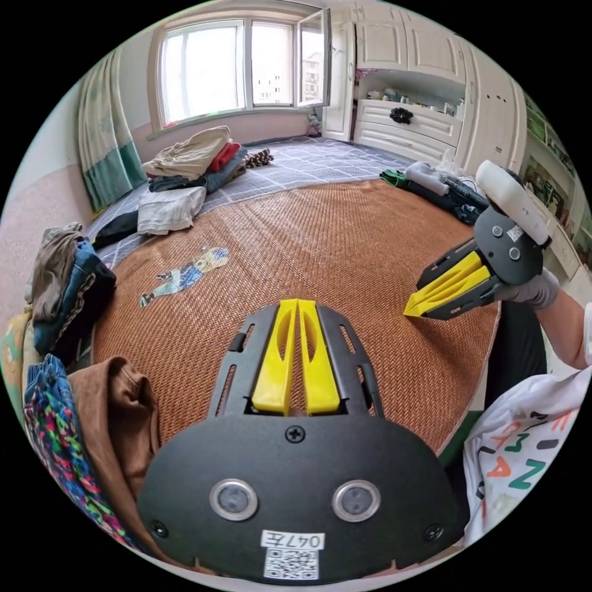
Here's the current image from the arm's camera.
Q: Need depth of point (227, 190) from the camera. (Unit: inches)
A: 29.7
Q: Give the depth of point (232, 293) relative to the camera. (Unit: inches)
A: 14.5
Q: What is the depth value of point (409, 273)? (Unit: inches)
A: 16.5
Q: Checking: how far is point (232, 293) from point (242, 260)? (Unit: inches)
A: 4.3
